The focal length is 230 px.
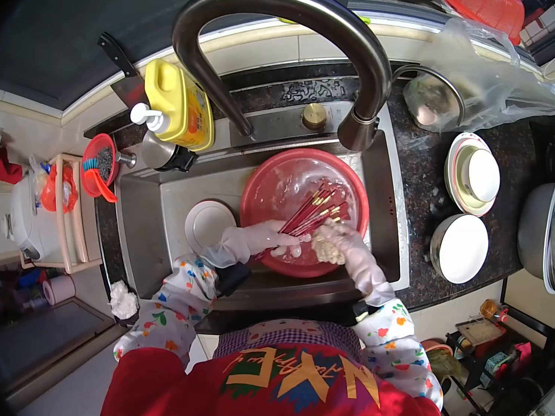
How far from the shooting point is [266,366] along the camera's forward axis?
0.685 ft

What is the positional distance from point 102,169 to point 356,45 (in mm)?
640

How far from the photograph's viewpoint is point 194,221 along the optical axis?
704 millimetres

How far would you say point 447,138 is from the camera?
42.5 centimetres

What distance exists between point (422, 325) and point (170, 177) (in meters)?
1.612

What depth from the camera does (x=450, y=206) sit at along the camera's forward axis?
42.9cm

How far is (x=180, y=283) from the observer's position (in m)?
0.345

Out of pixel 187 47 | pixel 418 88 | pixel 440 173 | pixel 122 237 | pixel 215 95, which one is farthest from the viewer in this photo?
pixel 122 237

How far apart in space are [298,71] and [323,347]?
21.08 inches

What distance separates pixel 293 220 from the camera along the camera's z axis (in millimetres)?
491

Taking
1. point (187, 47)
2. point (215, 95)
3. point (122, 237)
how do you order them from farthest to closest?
point (122, 237)
point (215, 95)
point (187, 47)

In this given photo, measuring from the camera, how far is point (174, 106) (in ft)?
1.044

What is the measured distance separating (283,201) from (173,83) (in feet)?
1.288

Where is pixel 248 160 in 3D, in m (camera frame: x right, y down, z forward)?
(-0.081, -0.129, 0.615)

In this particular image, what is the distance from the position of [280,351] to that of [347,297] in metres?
0.275

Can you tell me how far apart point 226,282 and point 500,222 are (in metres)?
0.730

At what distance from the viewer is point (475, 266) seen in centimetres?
35.4

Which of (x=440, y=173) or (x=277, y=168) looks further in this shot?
(x=277, y=168)

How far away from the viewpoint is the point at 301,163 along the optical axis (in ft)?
1.943

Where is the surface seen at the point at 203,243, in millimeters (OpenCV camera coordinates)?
(-238, 112, 701)

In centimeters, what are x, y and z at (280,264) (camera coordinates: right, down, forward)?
(0.7, 13.7, 54.5)

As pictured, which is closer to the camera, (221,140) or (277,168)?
(221,140)

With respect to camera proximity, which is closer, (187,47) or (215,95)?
(187,47)
